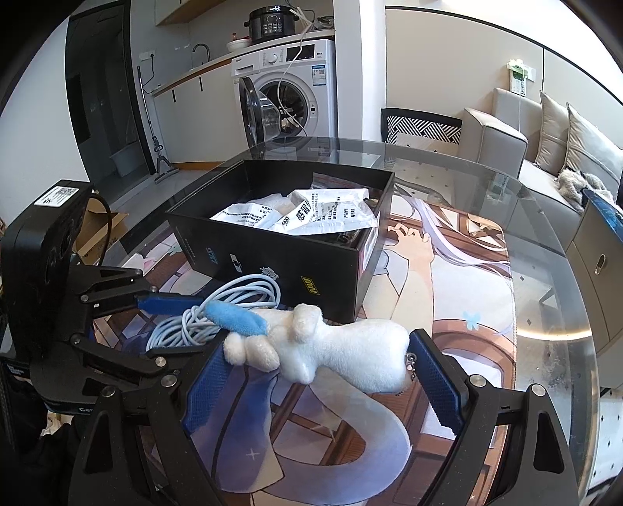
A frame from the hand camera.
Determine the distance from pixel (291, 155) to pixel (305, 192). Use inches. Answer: Around 14.6 inches
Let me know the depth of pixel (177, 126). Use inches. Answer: Around 58.4 inches
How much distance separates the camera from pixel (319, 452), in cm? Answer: Around 11.1 centimeters
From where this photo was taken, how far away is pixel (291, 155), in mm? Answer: Around 501 millimeters
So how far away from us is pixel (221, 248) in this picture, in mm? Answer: Around 174 millimeters
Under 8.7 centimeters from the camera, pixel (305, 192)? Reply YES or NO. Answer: NO
